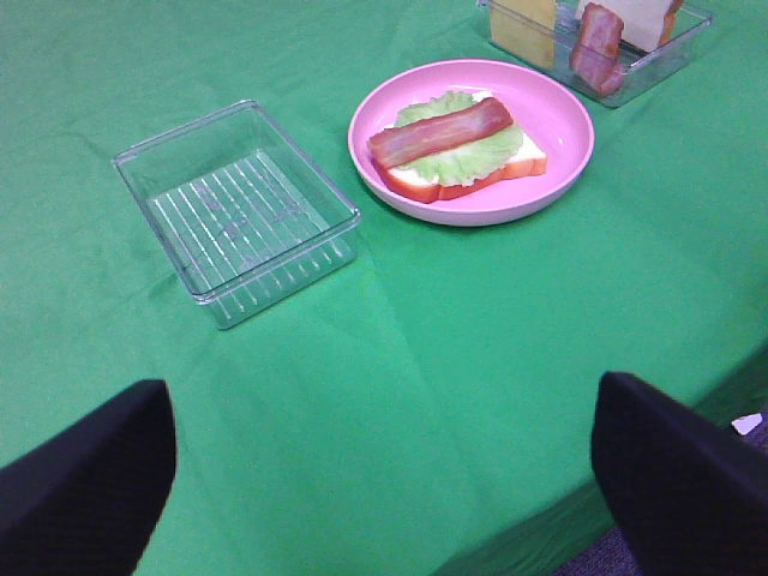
Prompt: Where, right or left, would the cheese at pixel (529, 41) be in a left-right mirrored copy of the picture?
Response: left

Prompt: If you guide a person sharing the camera's view toward the plate at pixel (543, 107) by clock directions, with 12 straight ahead, is it closer to 9 o'clock or 3 o'clock?
Response: 3 o'clock

Prompt: If the bacon at pixel (393, 147) were nudged slightly rightward in the image, would it get farther sideways from the cheese at pixel (529, 41)?
Response: no

